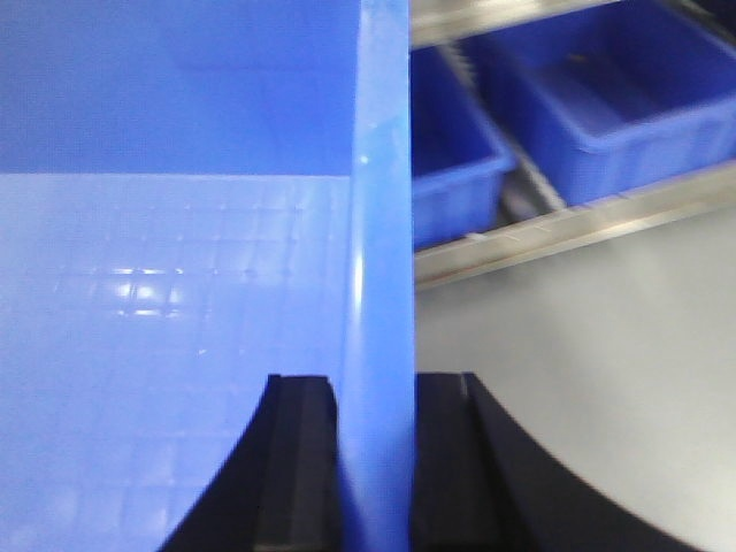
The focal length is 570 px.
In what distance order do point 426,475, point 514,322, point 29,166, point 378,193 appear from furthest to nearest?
point 514,322
point 29,166
point 378,193
point 426,475

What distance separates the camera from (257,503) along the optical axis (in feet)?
0.257

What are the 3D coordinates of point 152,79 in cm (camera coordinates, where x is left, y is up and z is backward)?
(10.7, 8.7, -28.2)

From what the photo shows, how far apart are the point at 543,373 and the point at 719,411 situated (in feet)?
1.056

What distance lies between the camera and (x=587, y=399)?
1.110 m

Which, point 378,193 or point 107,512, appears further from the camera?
point 107,512

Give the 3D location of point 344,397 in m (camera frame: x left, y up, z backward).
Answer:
(0.005, -0.029, -0.117)

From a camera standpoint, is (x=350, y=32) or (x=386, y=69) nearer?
(x=386, y=69)

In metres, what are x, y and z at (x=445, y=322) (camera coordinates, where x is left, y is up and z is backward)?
(-0.166, -0.143, -1.220)

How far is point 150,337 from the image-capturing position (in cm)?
29.3

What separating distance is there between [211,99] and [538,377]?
1.004 m

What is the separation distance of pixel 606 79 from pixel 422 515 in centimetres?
143.5

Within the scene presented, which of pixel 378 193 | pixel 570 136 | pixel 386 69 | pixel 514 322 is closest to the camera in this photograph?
pixel 378 193

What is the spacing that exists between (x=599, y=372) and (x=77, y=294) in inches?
41.61

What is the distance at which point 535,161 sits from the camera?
115.0cm

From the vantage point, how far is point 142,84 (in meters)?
0.285

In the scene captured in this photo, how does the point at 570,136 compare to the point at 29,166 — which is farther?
the point at 570,136

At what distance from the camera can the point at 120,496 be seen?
25.7 centimetres

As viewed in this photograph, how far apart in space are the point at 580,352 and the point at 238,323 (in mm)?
1016

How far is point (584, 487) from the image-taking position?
0.077 meters

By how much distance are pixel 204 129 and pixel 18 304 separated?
13.5 cm

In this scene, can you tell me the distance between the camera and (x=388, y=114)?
0.177m

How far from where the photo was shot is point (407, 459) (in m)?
0.100
